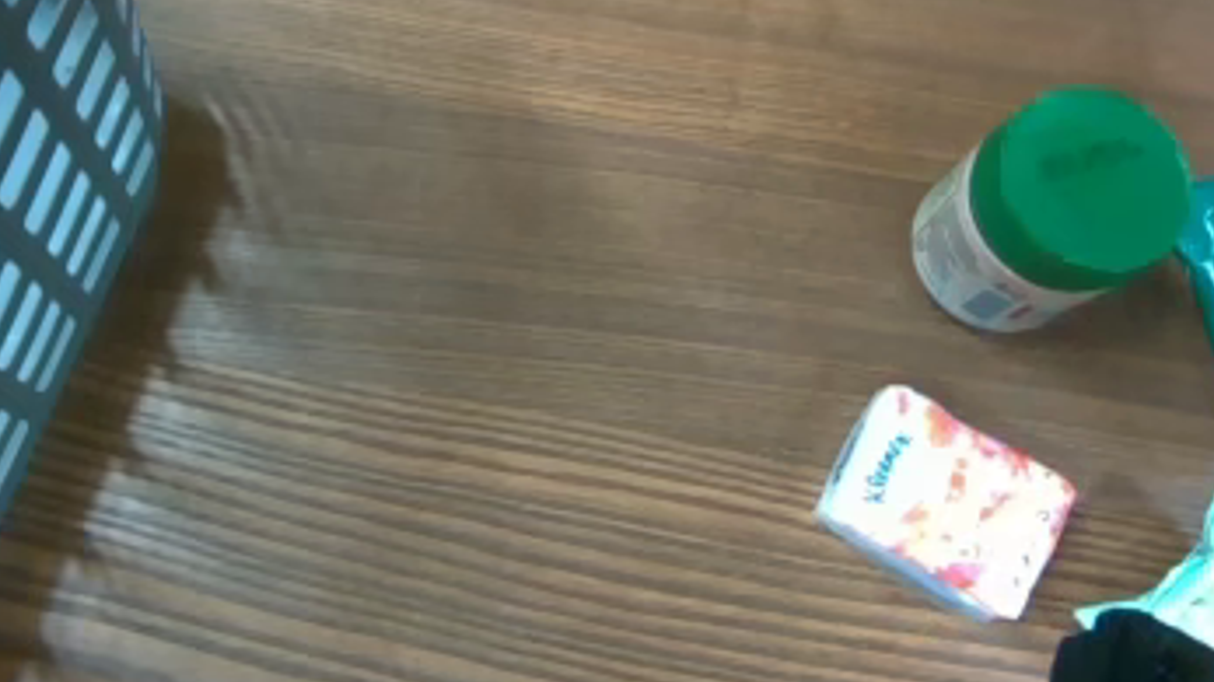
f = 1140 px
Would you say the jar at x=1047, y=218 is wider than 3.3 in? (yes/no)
No.
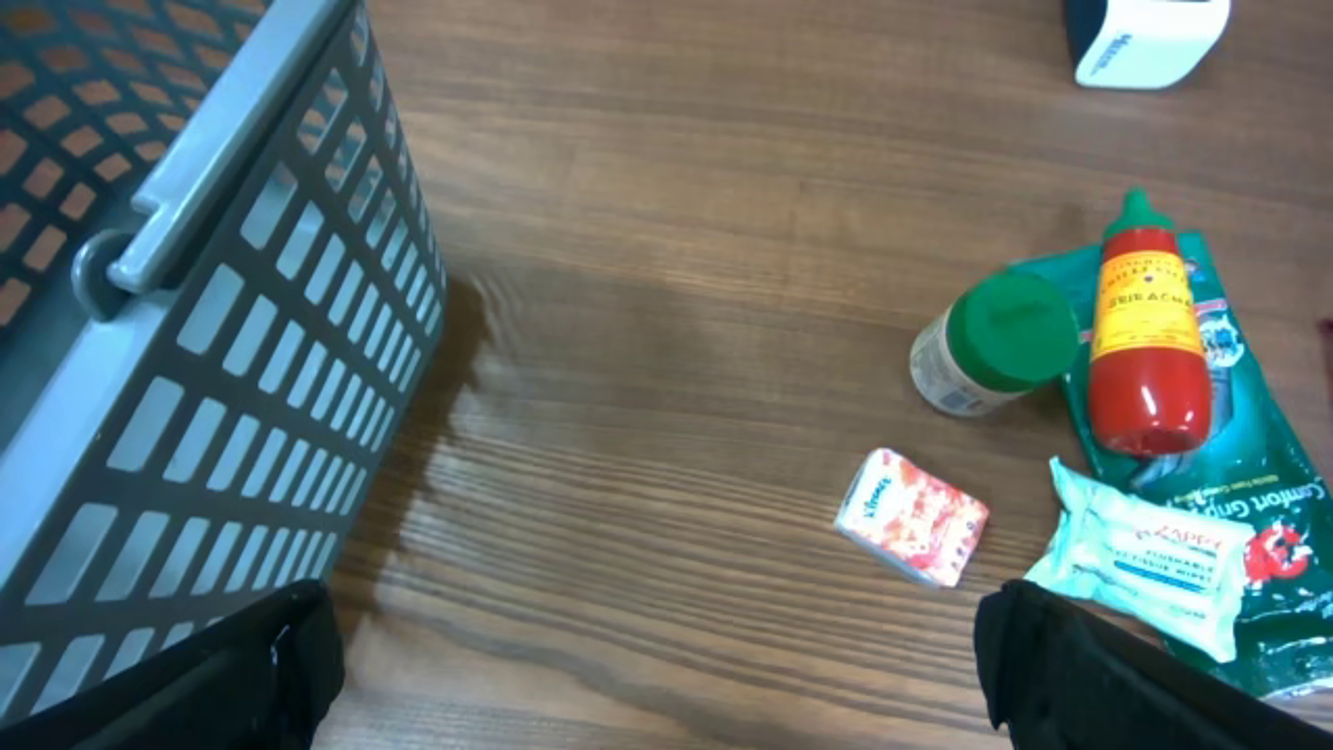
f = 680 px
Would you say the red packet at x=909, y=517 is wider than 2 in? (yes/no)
Yes.
